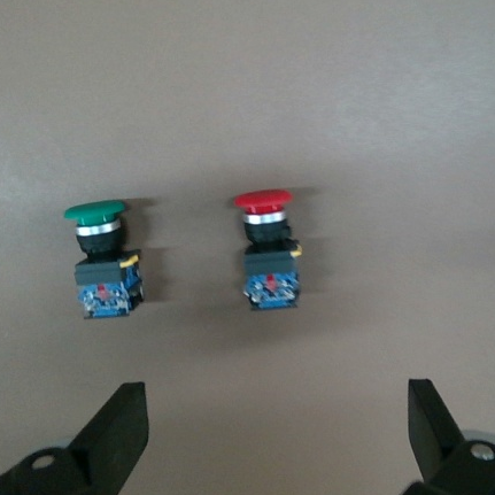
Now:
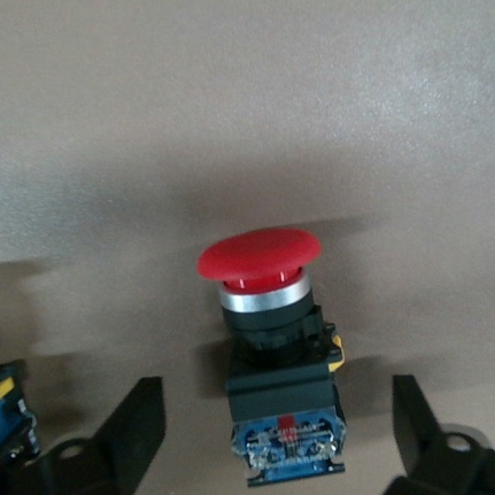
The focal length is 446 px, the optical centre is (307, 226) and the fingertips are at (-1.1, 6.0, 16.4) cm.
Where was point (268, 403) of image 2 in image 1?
[262, 268]
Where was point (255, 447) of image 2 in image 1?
[255, 290]
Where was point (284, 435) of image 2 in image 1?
[269, 285]
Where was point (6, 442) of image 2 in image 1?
[131, 287]
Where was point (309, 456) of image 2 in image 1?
[280, 297]
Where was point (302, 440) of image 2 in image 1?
[277, 288]
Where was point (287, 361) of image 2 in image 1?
[272, 248]
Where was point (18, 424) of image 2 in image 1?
[136, 281]
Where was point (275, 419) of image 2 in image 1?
[264, 276]
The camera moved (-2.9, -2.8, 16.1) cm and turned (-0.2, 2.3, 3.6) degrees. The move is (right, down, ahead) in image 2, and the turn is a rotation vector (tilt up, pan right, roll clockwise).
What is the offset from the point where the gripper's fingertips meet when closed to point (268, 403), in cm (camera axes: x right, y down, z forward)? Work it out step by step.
Match in image 1: (262, 268)
Lens distortion: small
Corrected for the turn = (262, 268) rotated by (0.2, -2.3, -3.6) degrees = (247, 270)
Shift in y = 270 - 403 = -133 px
Pixels from centre = 270 - 226 = 44 px
Depth = (focal length * move down - pixels from centre * move ahead) / shift = (446 * (-2.8) - 44 * 16.1) / (-133) = (-1248.8 - 708.4) / (-133) = -1957.2 / (-133) = 14.7 cm
Right of the camera = (x - centre x) * depth / focal length = (268 - 307) * 14.7 / 446 = -1.3 cm
Down from the camera = (y - centre y) * depth / focal length = (403 - 226) * 14.7 / 446 = 5.8 cm
From the fingertips = (right, down, depth) - fingertips = (-1.3, 5.8, 14.7) - (-1.1, 6.0, 16.4) = (-0.2, -0.2, -1.7) cm
Would closing now pinch that exact spot? yes
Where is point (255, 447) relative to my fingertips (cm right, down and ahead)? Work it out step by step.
Match in image 1: (255, 290)
Lens distortion: small
Corrected for the turn = (255, 290) rotated by (0.2, -2.3, -3.6) degrees = (241, 292)
Shift in y = 292 - 447 = -155 px
Pixels from centre = 292 - 226 = 66 px
Depth = (focal length * move down - pixels from centre * move ahead) / shift = (446 * (-2.8) - 66 * 16.1) / (-155) = (-1248.8 - 1062.6) / (-155) = -2311.4 / (-155) = 14.9 cm
Right of the camera = (x - centre x) * depth / focal length = (255 - 307) * 14.9 / 446 = -1.7 cm
Down from the camera = (y - centre y) * depth / focal length = (447 - 226) * 14.9 / 446 = 7.4 cm
From the fingertips = (right, down, depth) - fingertips = (-1.7, 7.4, 14.9) - (-1.1, 6.0, 16.4) = (-0.6, 1.4, -1.5) cm
Would closing now pinch that exact spot? maybe
